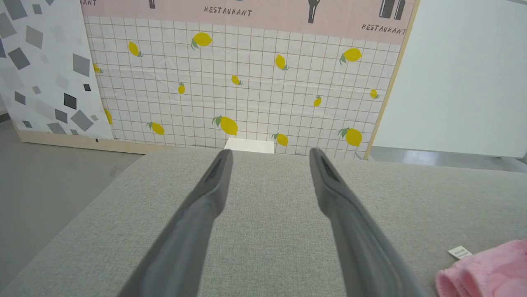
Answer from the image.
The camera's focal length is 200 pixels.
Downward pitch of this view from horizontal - 28°
